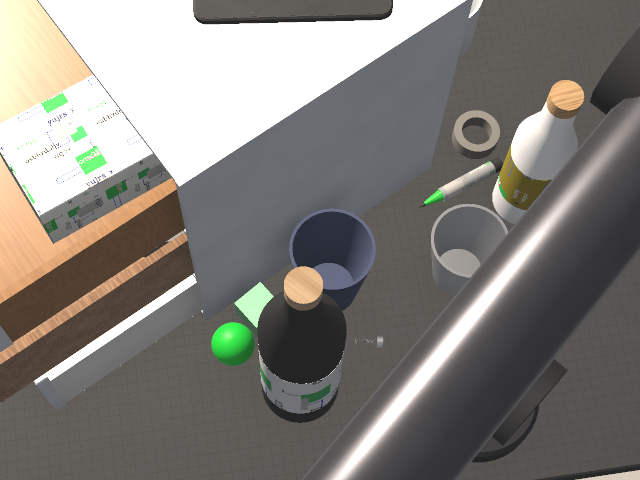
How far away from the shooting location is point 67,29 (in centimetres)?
96.7

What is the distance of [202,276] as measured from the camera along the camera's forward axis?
1.116 m

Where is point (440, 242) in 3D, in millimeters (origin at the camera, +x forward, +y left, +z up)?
(1228, -121, -3)

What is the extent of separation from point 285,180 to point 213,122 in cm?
13.0

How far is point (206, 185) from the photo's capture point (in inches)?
37.45

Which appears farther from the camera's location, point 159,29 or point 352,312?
point 352,312

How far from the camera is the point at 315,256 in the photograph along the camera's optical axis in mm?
1231

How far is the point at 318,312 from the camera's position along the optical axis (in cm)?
96.4

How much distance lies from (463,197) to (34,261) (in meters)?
0.480

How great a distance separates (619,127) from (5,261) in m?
0.523

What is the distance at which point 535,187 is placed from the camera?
1187 mm

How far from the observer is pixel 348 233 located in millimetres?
1187

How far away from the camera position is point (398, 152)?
1188 mm

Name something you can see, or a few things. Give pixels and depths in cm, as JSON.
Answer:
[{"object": "cup", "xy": [463, 243], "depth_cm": 125.1}, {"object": "ball", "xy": [233, 344], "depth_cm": 118.0}]

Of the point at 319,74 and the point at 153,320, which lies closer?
the point at 319,74

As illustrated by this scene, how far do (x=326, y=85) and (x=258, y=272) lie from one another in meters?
0.307

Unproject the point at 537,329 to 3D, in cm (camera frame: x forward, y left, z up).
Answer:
(70.0, -12.5, -5.1)

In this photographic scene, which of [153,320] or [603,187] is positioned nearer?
[603,187]
